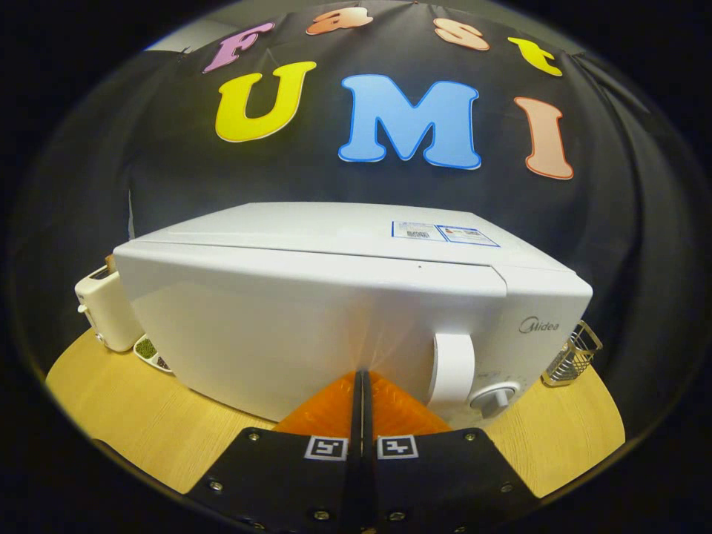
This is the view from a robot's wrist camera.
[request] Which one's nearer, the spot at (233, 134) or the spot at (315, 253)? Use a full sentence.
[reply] Weighing the spot at (233, 134) against the spot at (315, 253) for camera distance, the nearer is the spot at (315, 253).
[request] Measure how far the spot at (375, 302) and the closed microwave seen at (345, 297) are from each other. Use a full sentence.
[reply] A string stretched from the spot at (375, 302) to the closed microwave seen at (345, 297) would measure 1.4 centimeters.
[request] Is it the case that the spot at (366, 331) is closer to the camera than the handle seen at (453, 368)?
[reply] No.
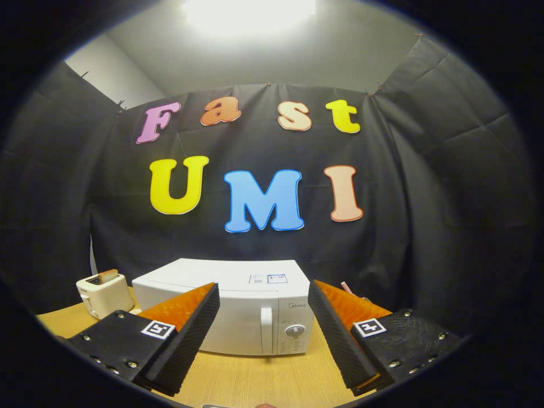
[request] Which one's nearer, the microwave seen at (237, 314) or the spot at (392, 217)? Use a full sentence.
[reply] Weighing the microwave seen at (237, 314) against the spot at (392, 217) for camera distance, the nearer is the microwave seen at (237, 314).
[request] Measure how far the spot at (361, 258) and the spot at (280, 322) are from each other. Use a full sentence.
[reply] A string stretched from the spot at (361, 258) to the spot at (280, 322) would measure 59.5 centimeters.
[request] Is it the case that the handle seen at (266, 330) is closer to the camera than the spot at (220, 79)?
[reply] Yes.
